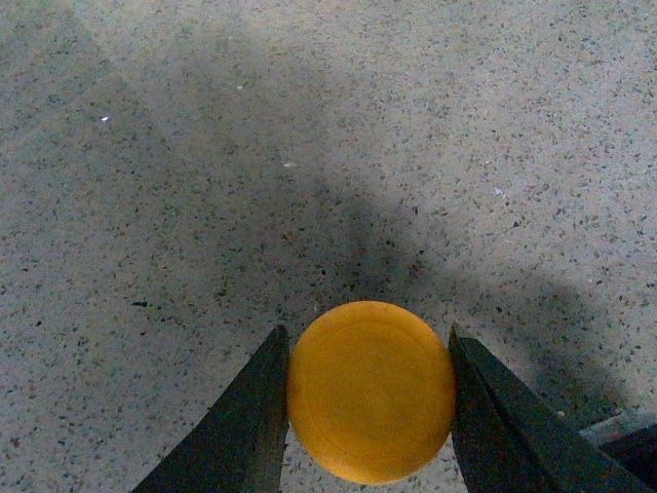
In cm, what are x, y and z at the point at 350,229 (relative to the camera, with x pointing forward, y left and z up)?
(18.5, -1.0, 1.0)

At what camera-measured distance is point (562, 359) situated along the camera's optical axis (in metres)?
0.16

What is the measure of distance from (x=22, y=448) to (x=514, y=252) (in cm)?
21.5

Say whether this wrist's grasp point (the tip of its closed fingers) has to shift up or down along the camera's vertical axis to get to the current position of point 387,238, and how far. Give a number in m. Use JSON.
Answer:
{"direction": "up", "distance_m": 0.027}

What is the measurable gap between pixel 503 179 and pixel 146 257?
0.17m

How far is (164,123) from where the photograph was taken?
213 mm

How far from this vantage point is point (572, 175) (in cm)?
18.7

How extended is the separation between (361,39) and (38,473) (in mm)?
251

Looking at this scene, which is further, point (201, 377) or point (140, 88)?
point (140, 88)

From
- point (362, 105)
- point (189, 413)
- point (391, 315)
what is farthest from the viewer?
point (362, 105)

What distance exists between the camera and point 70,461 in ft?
0.51

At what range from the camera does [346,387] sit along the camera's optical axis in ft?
0.28

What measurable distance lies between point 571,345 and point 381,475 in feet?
0.38

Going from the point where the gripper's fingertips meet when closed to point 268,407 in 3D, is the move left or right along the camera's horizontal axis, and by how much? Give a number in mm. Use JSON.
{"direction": "left", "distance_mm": 20}

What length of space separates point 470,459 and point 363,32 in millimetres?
221

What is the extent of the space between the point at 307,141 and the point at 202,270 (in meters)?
0.08

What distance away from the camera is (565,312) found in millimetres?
165

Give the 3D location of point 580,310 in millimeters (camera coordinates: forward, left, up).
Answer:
(165, -102, -24)

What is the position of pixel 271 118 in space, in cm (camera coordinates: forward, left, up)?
(21.0, 2.9, 6.9)

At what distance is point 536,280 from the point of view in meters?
0.17

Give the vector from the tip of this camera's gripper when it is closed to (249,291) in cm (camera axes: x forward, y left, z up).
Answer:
(7.5, 4.3, 0.5)

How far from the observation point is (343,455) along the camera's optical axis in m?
0.08

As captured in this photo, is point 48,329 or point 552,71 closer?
point 48,329

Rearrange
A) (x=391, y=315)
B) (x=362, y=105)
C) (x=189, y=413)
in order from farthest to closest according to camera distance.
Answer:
(x=362, y=105), (x=189, y=413), (x=391, y=315)

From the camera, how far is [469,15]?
0.23 metres

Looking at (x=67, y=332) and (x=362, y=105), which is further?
(x=362, y=105)

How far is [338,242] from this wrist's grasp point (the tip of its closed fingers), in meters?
0.09
